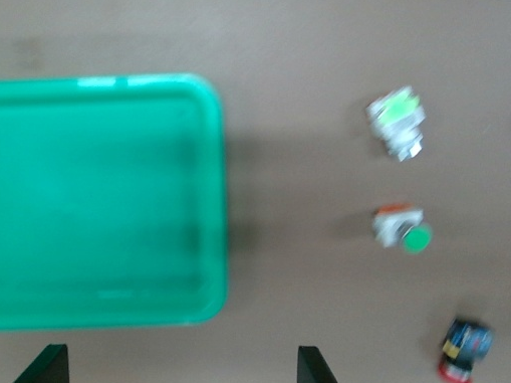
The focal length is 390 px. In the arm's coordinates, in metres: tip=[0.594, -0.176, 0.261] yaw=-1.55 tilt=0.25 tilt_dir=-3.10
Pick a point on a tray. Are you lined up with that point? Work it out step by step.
Tray: pixel (66, 203)
Going straight down, the gripper lands at: (197, 182)
Error right in the image ≈ -0.142 m
Error up in the image ≈ -0.021 m
Image right, in the arm's axes = (cos(yaw), sin(yaw)) = (cos(-1.55), sin(-1.55)) = (0.021, -1.000)
Image up, in the arm's axes = (-sin(yaw), cos(yaw)) = (1.000, 0.021)
Move = error right × image right + error up × image up = -0.142 × (0.021, -1.000) + (-0.021) × (1.000, 0.021) = (-0.024, 0.142) m
Goal = tip + move = (0.594, -0.176) + (-0.024, 0.142) = (0.570, -0.034) m
Distance to move = √((-0.024)² + 0.142²) = 0.144 m
Lined up (within 0.02 m)? 0.144 ≥ 0.02, so no
